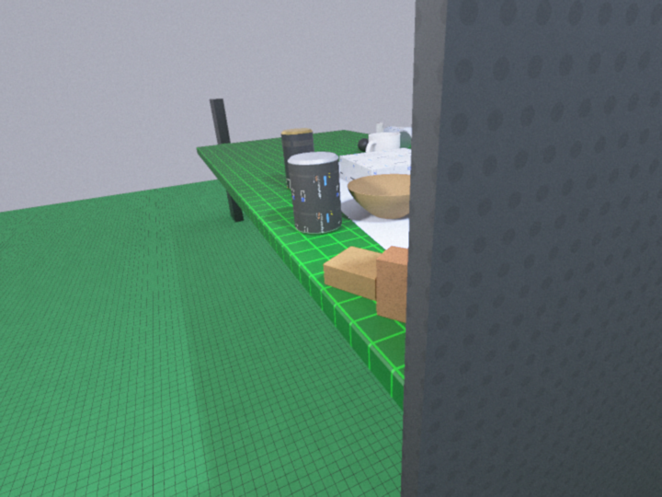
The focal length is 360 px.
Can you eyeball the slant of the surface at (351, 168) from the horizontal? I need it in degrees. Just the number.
90
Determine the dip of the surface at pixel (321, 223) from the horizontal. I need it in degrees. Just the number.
90
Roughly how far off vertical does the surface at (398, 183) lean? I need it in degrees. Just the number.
34
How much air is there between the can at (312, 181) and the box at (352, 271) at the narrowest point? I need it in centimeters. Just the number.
11
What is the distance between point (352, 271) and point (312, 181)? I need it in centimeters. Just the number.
18
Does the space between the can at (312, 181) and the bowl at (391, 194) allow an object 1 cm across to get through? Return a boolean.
True
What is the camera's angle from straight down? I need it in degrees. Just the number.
66
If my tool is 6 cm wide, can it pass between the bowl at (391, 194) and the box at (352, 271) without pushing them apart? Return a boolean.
True
